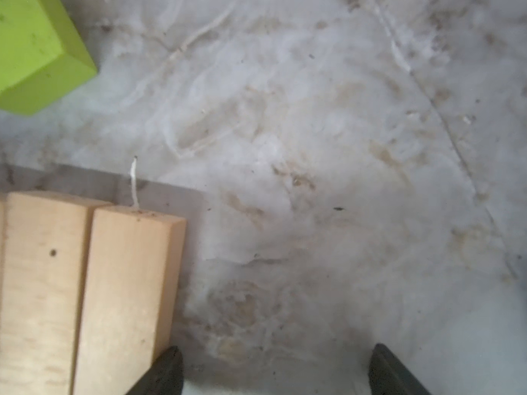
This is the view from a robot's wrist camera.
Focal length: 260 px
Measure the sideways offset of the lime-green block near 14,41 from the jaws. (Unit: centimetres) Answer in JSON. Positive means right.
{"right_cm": -7.4}
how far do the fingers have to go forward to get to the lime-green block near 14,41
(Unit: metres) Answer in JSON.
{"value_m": 0.026}
